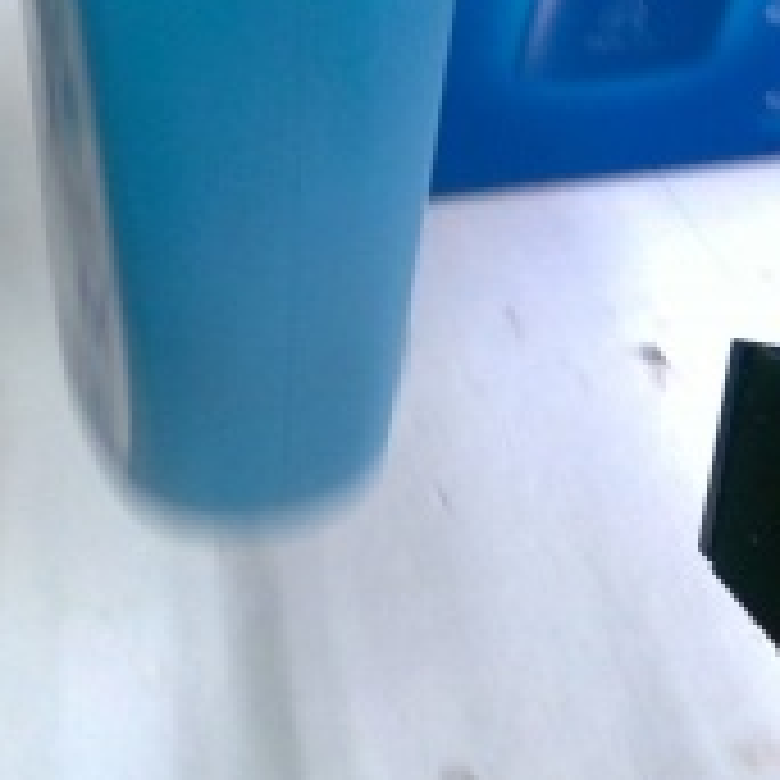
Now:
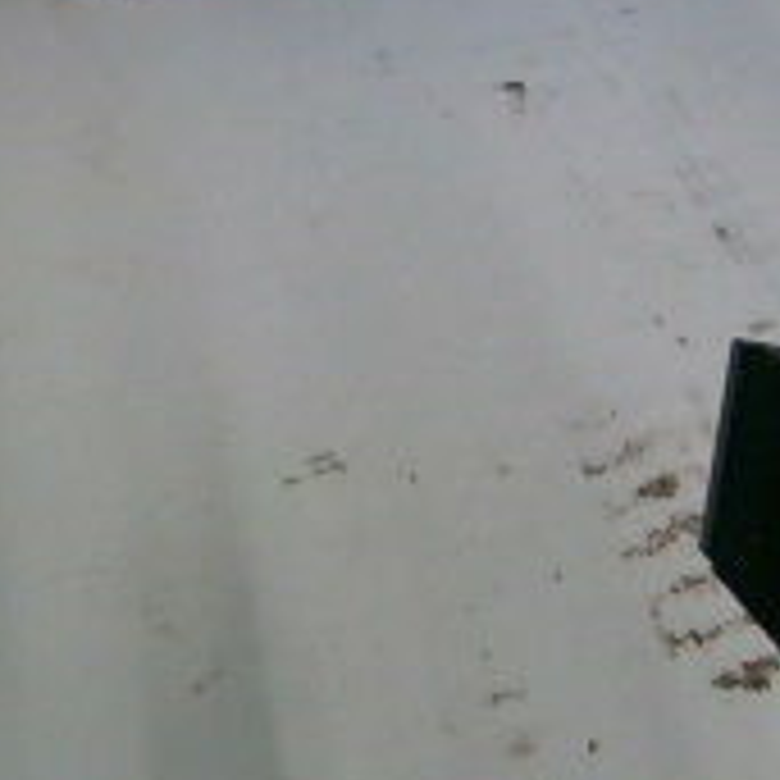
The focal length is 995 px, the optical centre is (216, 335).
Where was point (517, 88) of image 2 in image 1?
[653, 356]
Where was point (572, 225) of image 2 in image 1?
hidden
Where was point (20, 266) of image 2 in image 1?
[134, 529]
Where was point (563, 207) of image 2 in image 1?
hidden
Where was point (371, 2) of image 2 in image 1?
[498, 258]
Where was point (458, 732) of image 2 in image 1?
out of view
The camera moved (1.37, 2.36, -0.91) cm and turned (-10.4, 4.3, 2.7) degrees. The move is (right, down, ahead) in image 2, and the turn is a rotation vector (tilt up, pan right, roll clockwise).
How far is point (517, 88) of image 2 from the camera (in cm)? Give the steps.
Match in image 1: (653, 356)
Lens distortion: small
Corrected for the turn = (653, 356) rotated by (10.4, -4.3, -2.7) degrees = (568, 157)
Parallax in y = 157 − 88 = 69 px
Pixels from centre = 157 − 335 = -178 px
Depth = (focal length × move down − pixels from centre × move ahead) ÷ parallax = (995 × 2.36 − (-178) × (-0.91)) ÷ 69 = (2348.2 − 161.98) ÷ 69 = 2186.22 ÷ 69 = 31.7 cm
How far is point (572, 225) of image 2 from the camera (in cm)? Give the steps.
Match in image 1: hidden, so can't triangulate
Depth ≈ 28.2 cm
